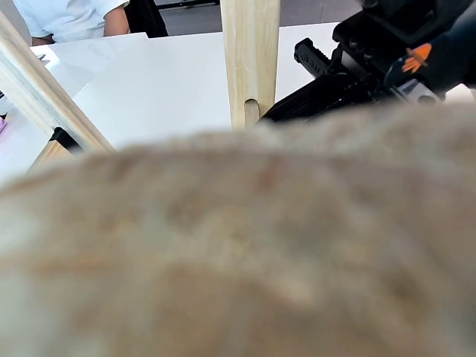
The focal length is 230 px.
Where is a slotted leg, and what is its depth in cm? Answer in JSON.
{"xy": [251, 59], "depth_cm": 13.4}
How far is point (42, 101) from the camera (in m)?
0.171
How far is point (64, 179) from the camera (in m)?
0.107
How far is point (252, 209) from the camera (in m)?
0.072
